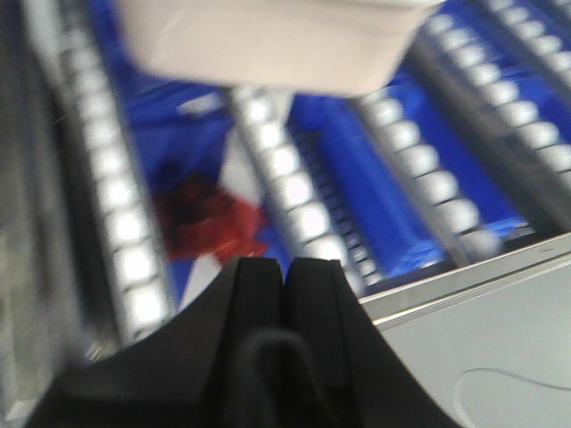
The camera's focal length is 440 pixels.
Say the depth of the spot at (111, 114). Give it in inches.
15.8 in
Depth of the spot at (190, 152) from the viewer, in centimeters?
109.9 cm
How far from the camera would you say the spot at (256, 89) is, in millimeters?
459 mm
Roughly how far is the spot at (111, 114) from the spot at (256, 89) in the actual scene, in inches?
5.8 in
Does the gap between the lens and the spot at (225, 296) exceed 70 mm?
yes
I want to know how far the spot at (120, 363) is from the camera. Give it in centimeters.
7.1 cm
